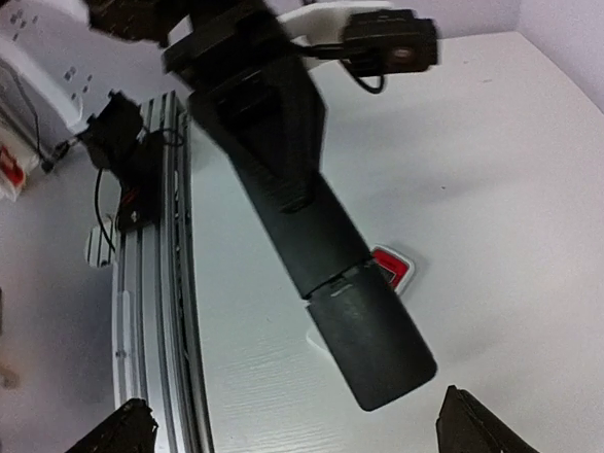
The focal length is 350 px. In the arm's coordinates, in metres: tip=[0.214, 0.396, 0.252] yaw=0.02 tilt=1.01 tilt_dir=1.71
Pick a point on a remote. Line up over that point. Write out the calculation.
Remote: at (328, 250)
Where the gripper would land: (345, 427)
Offset right in the picture ≈ 0.010 m, ignoring height (the point only appears left of the landing spot because of the viewpoint)
Offset up in the picture ≈ 0.073 m
Picture right, in the arm's axes = (cos(yaw), sin(yaw)) = (cos(0.02), sin(0.02)) = (1.000, 0.020)
Picture up, in the arm's axes = (-sin(yaw), cos(yaw)) = (-0.020, 1.000)
Move = offset right × picture right + offset up × picture up = 0.010 × (1.000, 0.020) + 0.073 × (-0.020, 1.000) = (0.009, 0.073) m
Target = tip + move = (0.214, 0.396) + (0.009, 0.073) = (0.223, 0.469) m
Distance to move = √(0.009² + 0.073²) = 0.074 m
Lined up already (within 0.02 m)? 0.074 ≥ 0.02, so no
